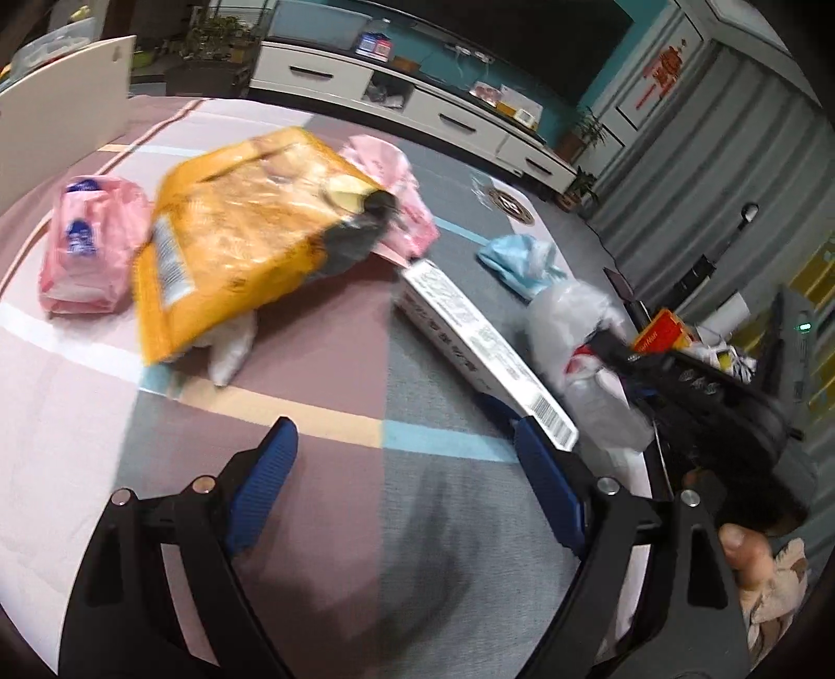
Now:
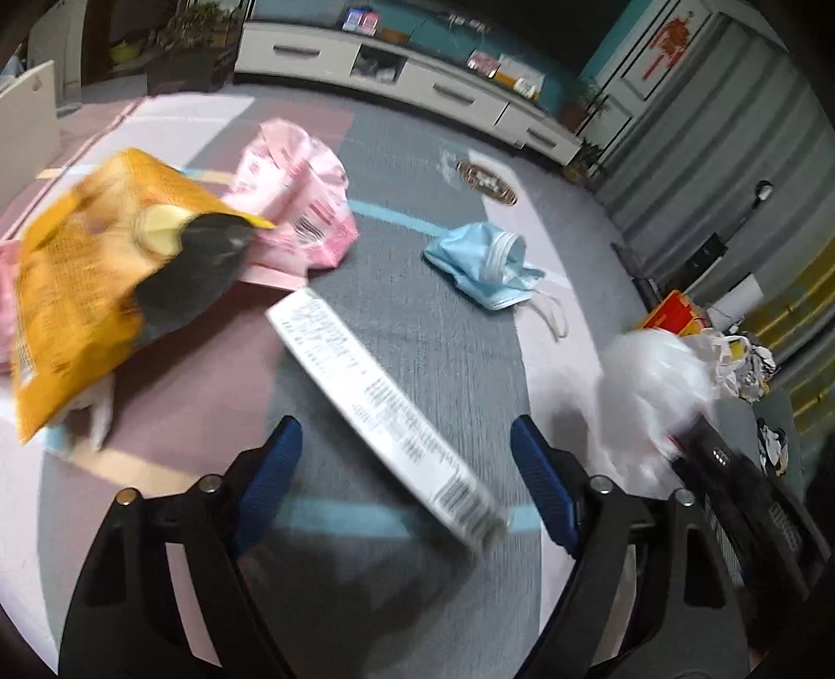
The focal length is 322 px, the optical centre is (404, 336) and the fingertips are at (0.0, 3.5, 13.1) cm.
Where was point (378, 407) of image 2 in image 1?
[488, 344]
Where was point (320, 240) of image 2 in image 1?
[408, 234]
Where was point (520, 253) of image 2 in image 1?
[551, 258]
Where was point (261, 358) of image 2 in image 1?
[375, 318]
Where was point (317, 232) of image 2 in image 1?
[405, 228]
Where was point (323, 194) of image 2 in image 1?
[414, 199]
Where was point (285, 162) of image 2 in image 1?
[377, 170]
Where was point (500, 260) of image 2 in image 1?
[541, 261]
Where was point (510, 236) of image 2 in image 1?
[546, 244]
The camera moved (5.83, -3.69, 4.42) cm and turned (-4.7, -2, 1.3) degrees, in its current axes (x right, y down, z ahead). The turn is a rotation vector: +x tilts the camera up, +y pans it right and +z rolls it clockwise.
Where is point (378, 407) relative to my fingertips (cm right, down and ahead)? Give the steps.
Match in image 1: (488, 344)
Lens distortion: small
Corrected for the turn = (488, 344) rotated by (4.7, 2, -1.3) degrees = (500, 315)
Shift in x = 500 - 378 = 122 px
Pixels from centre = 500 - 404 = 96 px
Depth = (focal length · move right - pixels from centre · move ahead) / shift = (322 · 5.83 - 96 · 4.42) / 122 = (1877.26 - 424.32) / 122 = 1452.94 / 122 = 11.9 cm
Right of the camera = (x - centre x) · depth / focal length = (378 - 404) · 11.9 / 322 = -1.0 cm
Down from the camera = (y - centre y) · depth / focal length = (407 - 336) · 11.9 / 322 = 2.6 cm
From the fingertips = (right, down, depth) - fingertips = (-1.0, 2.6, 11.9) - (0.0, 3.5, 13.1) = (-1.0, -0.9, -1.2) cm
If I closed now, would that point be between the fingertips? yes
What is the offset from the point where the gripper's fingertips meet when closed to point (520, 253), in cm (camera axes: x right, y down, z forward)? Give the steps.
Match in image 1: (551, 258)
Lens distortion: too large to triangulate
Depth by eye ≈ 20.2 cm
Right of the camera ≈ 7.8 cm
Down from the camera ≈ -5.6 cm
From the fingertips = (right, down, depth) - fingertips = (7.8, -5.6, 20.2) - (0.0, 3.5, 13.1) = (7.8, -9.1, 7.1) cm
If I closed now, would that point be between the fingertips? no
